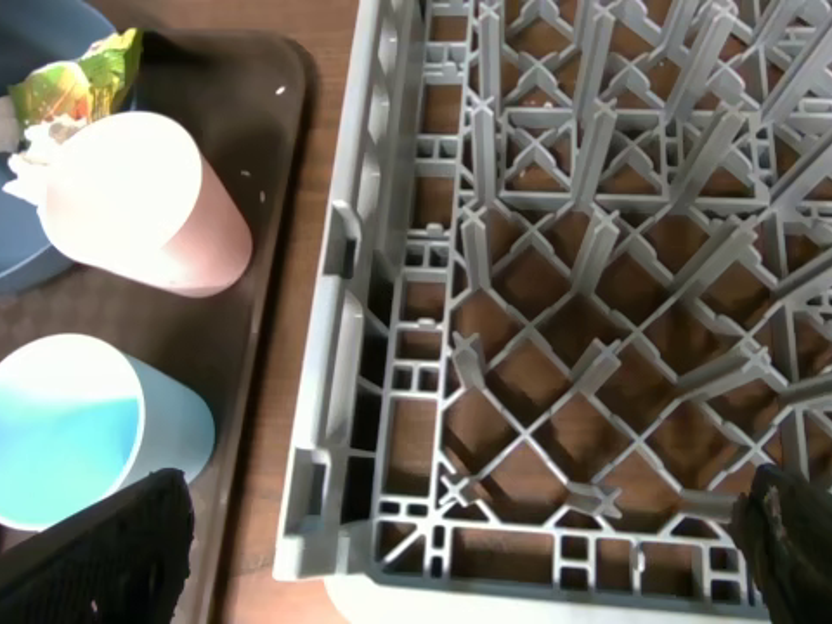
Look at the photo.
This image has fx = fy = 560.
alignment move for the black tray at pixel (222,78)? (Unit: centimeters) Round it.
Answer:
16 left, 6 up
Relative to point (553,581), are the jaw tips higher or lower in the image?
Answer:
higher
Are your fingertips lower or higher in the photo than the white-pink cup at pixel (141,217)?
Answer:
lower
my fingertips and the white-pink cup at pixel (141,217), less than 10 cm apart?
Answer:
no
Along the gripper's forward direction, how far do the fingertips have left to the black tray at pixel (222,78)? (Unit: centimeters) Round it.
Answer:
33
